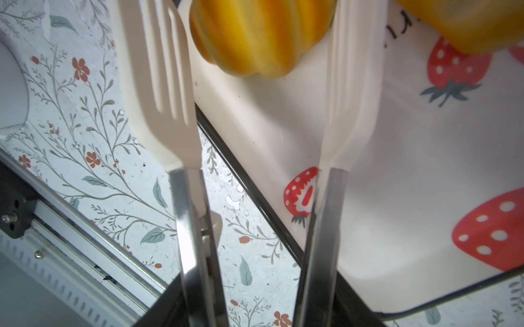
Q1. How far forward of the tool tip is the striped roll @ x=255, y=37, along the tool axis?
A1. approx. 0.043 meters

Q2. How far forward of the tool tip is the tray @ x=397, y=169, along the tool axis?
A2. approx. 0.051 meters

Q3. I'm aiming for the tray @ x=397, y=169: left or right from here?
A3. right

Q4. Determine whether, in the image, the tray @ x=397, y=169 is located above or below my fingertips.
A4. above

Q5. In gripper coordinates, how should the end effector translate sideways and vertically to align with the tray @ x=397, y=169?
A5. 0.096 meters to the right / 0.025 meters up

